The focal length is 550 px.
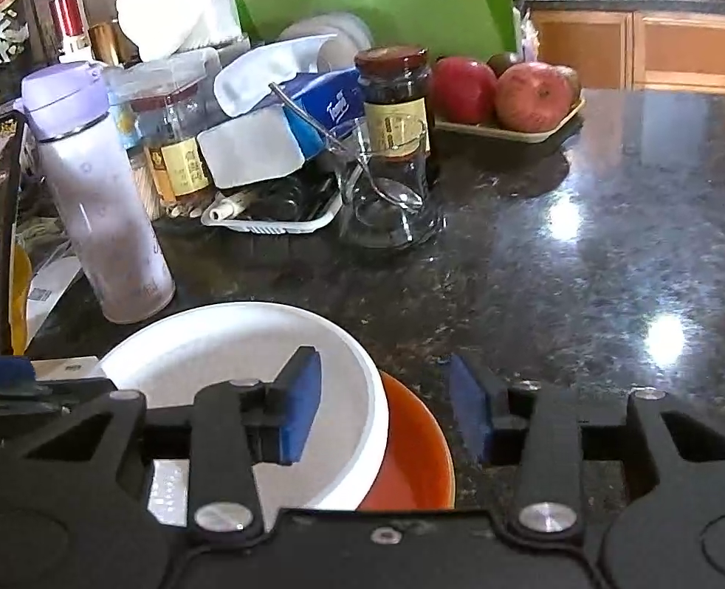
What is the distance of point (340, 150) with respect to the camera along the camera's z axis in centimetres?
41.9

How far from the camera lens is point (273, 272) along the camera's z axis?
43.8cm

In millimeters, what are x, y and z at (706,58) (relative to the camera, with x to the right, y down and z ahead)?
(1636, -1079, 2073)

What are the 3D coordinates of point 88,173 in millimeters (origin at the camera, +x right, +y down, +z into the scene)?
(-189, -78, 339)

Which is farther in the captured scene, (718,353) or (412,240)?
(412,240)

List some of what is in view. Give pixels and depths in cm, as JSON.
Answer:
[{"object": "green board", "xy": [421, 7], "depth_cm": 66.5}]

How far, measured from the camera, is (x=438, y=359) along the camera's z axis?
1.092ft

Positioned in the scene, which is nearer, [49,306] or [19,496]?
[19,496]

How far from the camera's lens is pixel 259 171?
0.469 metres

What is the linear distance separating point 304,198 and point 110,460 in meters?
0.407

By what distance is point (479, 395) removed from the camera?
9.9 centimetres

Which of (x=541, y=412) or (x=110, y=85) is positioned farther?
(x=110, y=85)

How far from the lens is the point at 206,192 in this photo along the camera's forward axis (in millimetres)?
505

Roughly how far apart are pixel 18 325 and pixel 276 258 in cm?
22.5

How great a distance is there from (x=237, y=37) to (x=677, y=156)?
48.6cm

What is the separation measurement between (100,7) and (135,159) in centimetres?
54.1

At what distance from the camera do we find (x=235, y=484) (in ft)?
0.219

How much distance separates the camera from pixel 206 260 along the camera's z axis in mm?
469
